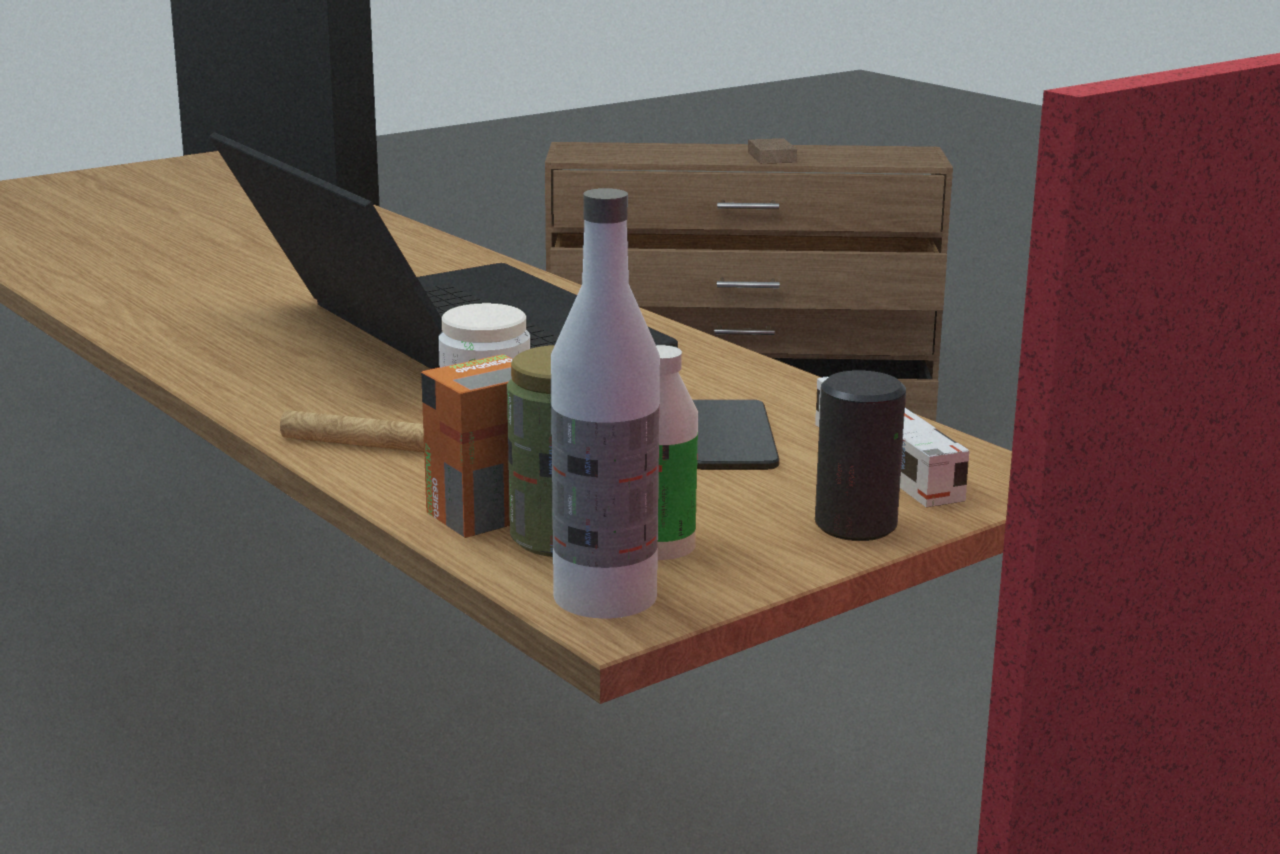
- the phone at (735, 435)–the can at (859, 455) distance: 0.24 m
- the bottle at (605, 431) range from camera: 1.24 m
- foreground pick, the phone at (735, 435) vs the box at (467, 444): the box
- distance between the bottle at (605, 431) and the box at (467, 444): 0.19 m
